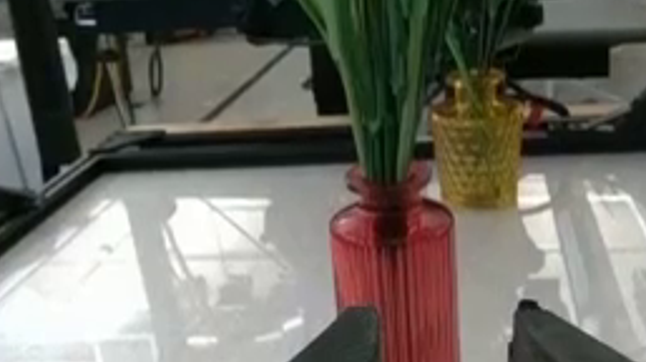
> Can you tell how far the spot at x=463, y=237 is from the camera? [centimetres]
58.0 cm
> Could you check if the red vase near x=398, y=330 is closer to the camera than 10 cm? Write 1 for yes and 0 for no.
0
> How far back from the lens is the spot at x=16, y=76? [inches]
124.2 in
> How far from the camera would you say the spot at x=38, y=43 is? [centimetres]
281.3 cm
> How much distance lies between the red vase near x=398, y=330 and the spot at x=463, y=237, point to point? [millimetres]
277 mm
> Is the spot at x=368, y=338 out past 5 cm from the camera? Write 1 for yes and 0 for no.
1
